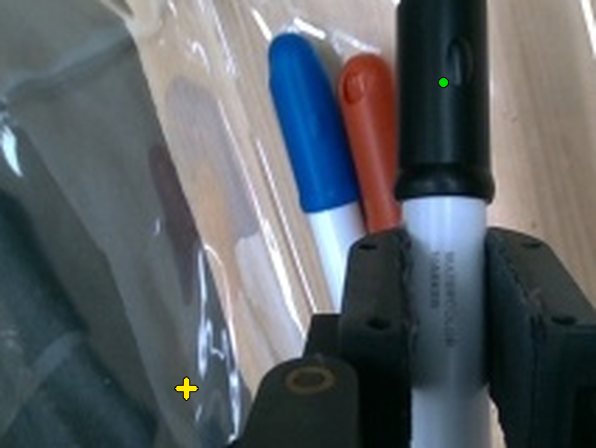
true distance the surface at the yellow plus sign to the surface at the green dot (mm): 159
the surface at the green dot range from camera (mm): 96
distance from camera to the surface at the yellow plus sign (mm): 219
